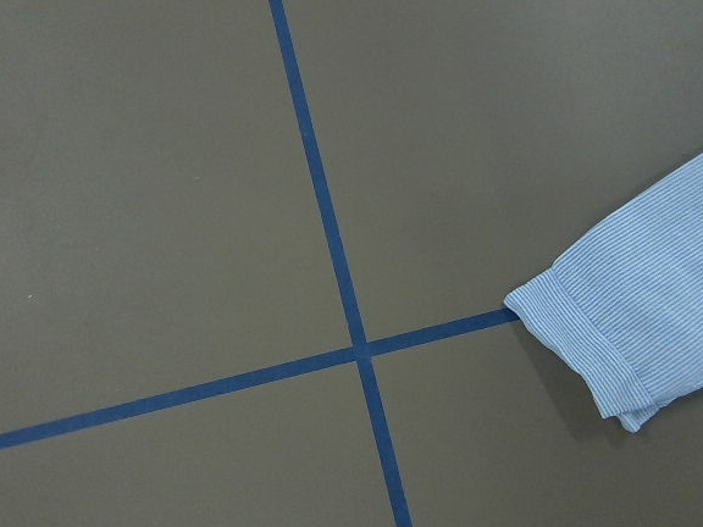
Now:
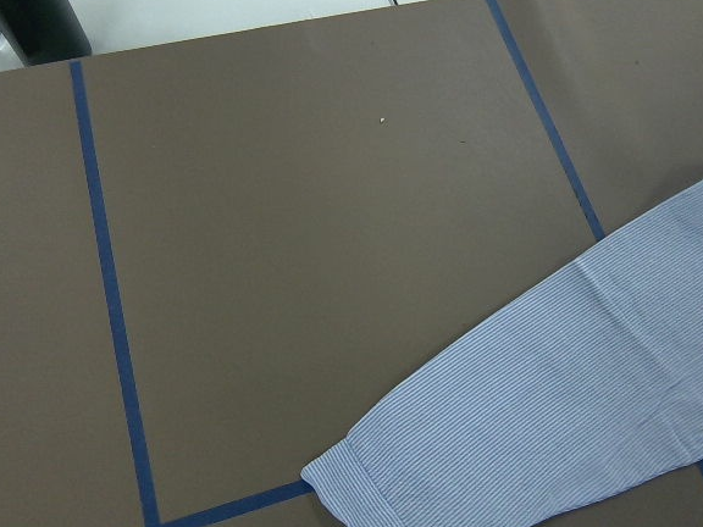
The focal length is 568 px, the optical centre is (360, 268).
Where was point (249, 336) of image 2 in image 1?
[445, 164]
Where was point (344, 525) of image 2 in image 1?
[554, 351]
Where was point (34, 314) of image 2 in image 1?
[231, 142]
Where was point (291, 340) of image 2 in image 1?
[489, 169]
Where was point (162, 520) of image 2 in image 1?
[368, 339]
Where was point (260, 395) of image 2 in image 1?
[459, 224]
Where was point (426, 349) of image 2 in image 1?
[638, 180]
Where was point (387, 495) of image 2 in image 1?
[599, 325]
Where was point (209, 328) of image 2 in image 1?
[403, 157]
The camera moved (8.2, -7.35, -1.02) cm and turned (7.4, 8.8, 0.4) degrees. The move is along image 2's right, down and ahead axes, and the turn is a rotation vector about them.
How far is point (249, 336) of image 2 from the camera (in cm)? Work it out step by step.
In image 1: (445, 164)
Lens distortion: small
With the camera's turn undone = (445, 164) rotated by (-7.4, -8.8, -0.4) degrees = (356, 239)
Disparity in x = 356 − 249 = 107 px
Pixels from centre = 356 − 360 = -4 px
Depth = (focal length × move right − pixels from centre × move ahead) ÷ disparity = (568 × 8.2 − (-4) × (-1.02)) ÷ 107 = (4657.6 − 4.08) ÷ 107 = 4653.52 ÷ 107 = 43.5 cm
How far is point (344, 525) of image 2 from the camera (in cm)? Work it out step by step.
In image 1: (554, 351)
Lens distortion: small
With the camera's turn undone = (554, 351) rotated by (-7.4, -8.8, -0.4) degrees = (465, 422)
Disparity in x = 465 − 344 = 121 px
Pixels from centre = 465 − 360 = 105 px
Depth = (focal length × move right − pixels from centre × move ahead) ÷ disparity = (568 × 8.2 − 105 × (-1.02)) ÷ 121 = (4657.6 − (-107.1)) ÷ 121 = 4764.7 ÷ 121 = 39.4 cm
